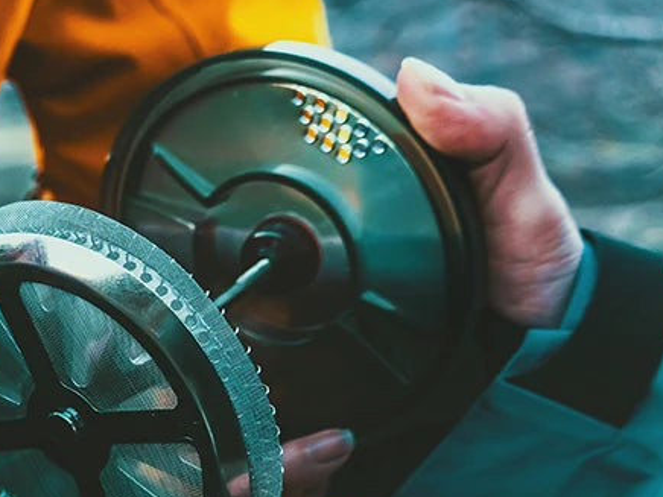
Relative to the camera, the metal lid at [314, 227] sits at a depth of 54.3 centimeters.
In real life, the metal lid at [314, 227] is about 12.0 centimeters long.
